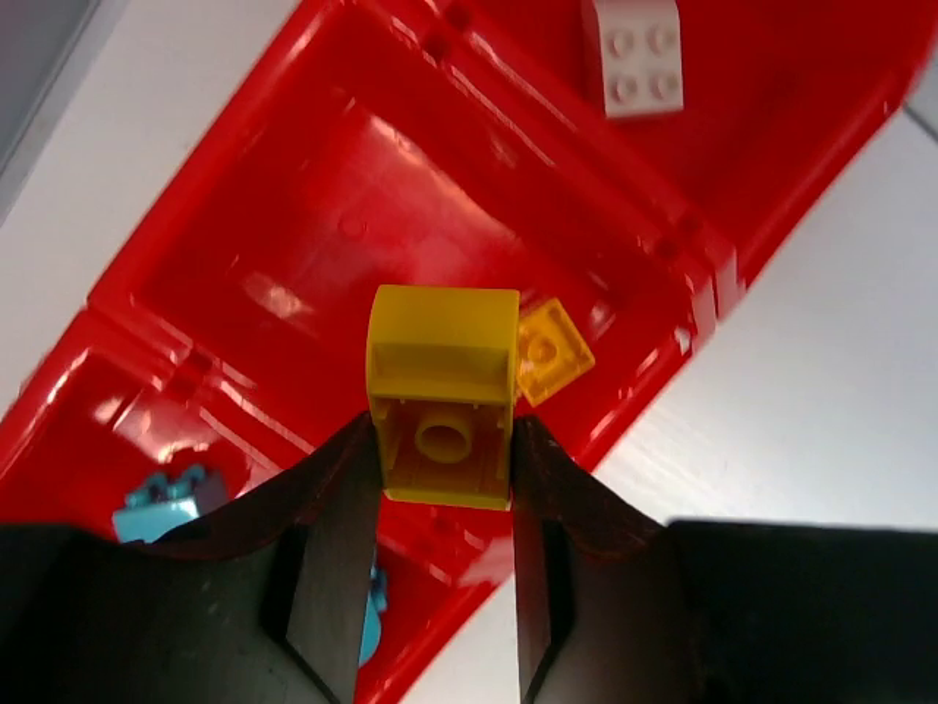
Which object has the smaller distance to the gripper's fingertips, the red container tray seen at (293, 191) or the yellow lego seen at (440, 393)? The yellow lego
If I jog the gripper right, will it be heading away from the pale brick seen at (641, 59)? Yes or no? No
in this photo, which way does the red container tray seen at (293, 191) have to slide to end up at the orange-yellow brick seen at (550, 352): right or left? Right
